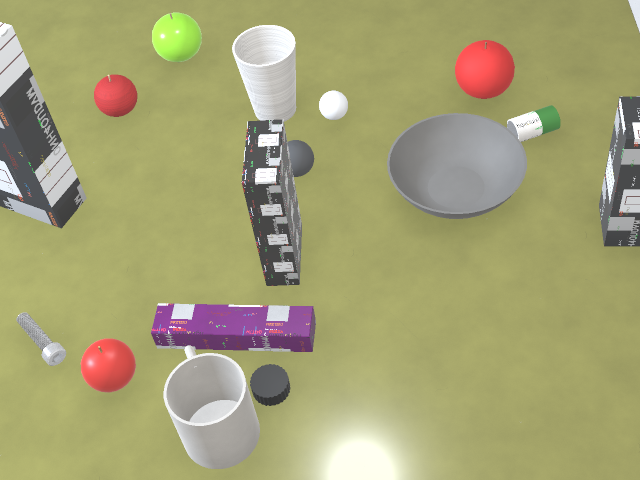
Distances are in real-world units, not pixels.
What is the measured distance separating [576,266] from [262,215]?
14.80 inches

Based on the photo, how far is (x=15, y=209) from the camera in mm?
1269

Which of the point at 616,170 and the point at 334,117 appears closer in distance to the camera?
the point at 616,170

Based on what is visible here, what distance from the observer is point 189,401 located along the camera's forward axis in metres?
1.031

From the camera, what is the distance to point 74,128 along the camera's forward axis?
1367mm

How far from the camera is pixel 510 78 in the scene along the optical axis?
4.216 feet

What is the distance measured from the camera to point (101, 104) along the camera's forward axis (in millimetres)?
1340

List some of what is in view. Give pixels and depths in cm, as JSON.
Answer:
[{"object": "bolt", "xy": [42, 340], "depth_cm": 111.5}]

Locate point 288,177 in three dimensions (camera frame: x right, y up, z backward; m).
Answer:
(-0.036, 0.071, -1.090)

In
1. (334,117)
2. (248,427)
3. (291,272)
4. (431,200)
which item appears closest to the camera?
(248,427)

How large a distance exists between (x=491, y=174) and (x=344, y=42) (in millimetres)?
344

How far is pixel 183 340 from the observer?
109.6 centimetres

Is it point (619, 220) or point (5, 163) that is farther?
point (5, 163)

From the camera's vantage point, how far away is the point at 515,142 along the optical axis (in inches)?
47.20

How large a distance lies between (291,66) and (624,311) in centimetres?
52.2

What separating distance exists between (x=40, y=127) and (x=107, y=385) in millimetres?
326

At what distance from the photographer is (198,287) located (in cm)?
116.5

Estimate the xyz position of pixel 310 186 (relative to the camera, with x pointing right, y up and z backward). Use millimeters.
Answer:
(-12, 70, -1251)
